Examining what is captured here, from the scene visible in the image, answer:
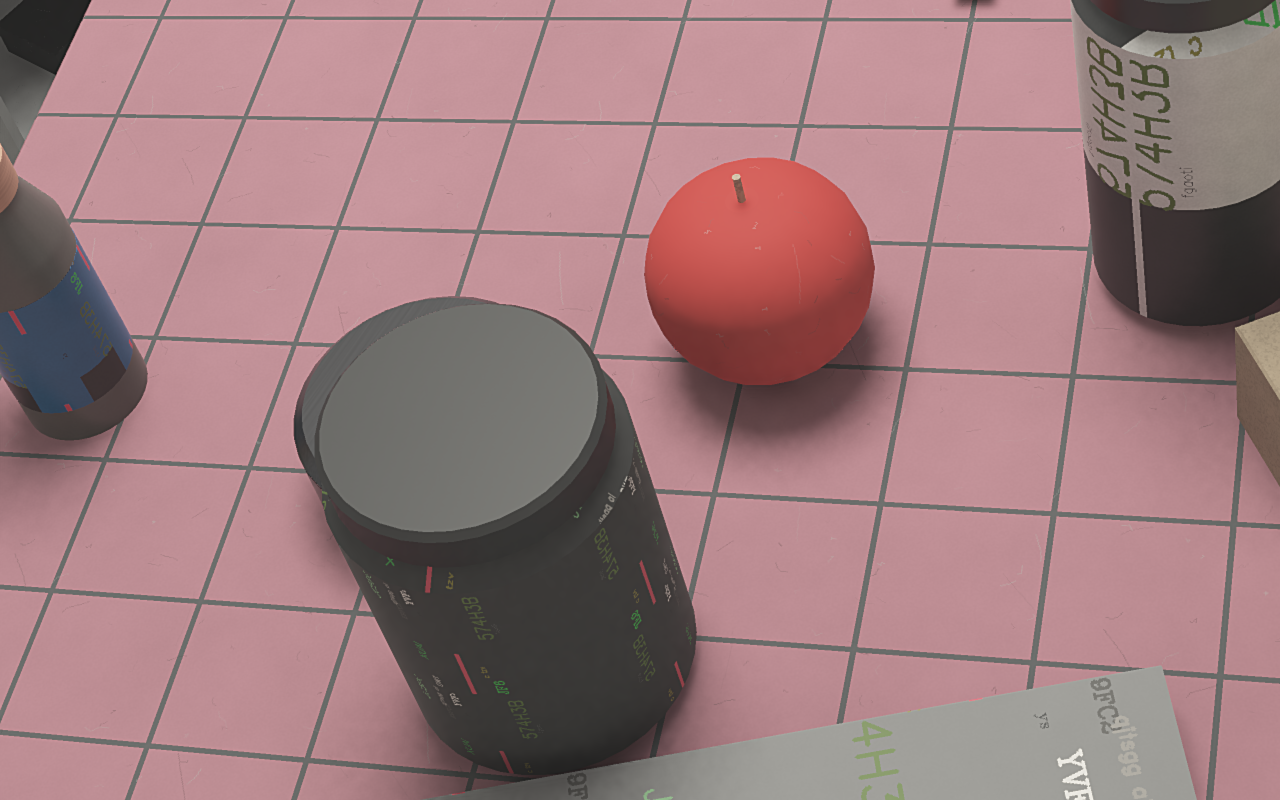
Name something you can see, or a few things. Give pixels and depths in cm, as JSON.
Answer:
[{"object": "jar", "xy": [507, 537], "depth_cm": 64.7}]

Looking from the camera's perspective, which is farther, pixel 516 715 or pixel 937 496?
pixel 937 496

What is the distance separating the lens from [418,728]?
2.470ft

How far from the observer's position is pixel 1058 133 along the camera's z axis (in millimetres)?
849

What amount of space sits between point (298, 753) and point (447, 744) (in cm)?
4.9

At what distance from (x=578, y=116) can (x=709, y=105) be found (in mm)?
47

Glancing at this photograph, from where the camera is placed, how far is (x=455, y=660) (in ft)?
2.245

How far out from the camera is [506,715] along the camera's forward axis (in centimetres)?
70.3

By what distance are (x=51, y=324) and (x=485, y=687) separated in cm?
21.2

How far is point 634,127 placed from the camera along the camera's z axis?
890 mm

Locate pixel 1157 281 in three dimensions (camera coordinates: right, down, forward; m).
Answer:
(0.156, -0.036, 0.770)

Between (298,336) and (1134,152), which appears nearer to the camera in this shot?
(1134,152)

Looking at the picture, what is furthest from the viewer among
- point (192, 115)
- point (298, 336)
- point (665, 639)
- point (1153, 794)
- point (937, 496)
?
point (192, 115)

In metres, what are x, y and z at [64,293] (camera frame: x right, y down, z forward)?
(-0.182, -0.034, 0.807)

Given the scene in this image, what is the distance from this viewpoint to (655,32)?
3.013 ft

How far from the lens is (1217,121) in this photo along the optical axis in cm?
71.1

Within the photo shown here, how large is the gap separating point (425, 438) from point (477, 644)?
0.057 metres

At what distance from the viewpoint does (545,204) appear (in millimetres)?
876
